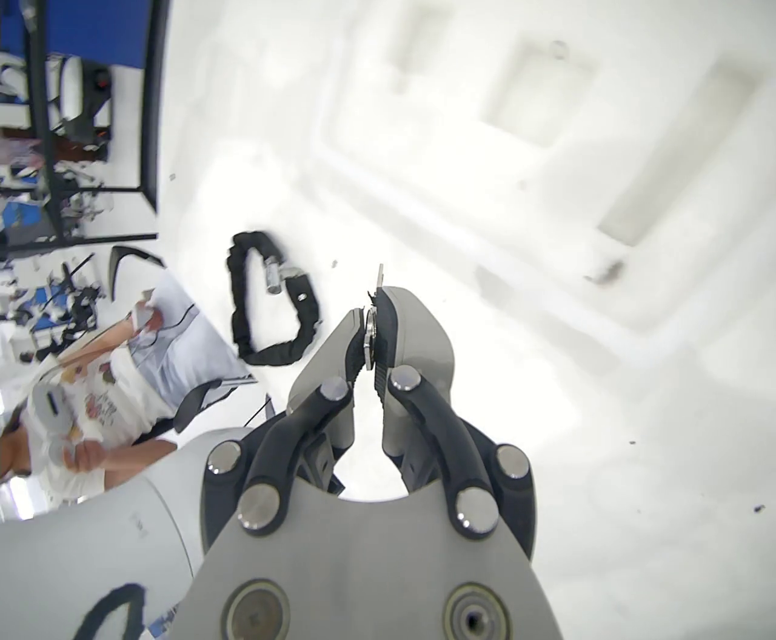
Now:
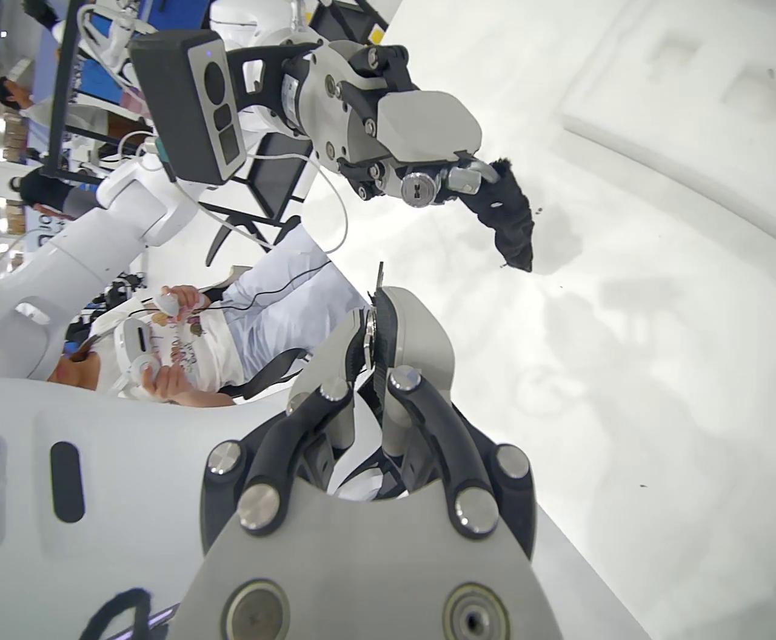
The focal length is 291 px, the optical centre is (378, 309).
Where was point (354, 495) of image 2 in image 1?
hidden
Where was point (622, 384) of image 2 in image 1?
hidden
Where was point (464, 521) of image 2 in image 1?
on the gripper
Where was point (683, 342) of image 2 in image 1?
[481, 422]
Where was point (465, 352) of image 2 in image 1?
hidden
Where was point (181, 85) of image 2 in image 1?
out of view
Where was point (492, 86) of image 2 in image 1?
[268, 101]
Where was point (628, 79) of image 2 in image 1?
[371, 94]
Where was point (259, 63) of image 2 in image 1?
out of view
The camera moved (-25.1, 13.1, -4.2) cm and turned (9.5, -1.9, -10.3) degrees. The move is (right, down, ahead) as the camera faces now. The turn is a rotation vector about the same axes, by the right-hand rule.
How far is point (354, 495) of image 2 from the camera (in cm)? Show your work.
Same point in image 1: hidden, so can't triangulate
Depth ≈ 47.4 cm
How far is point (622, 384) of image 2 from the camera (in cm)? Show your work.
Same point in image 1: hidden, so can't triangulate
Depth ≈ 32.4 cm
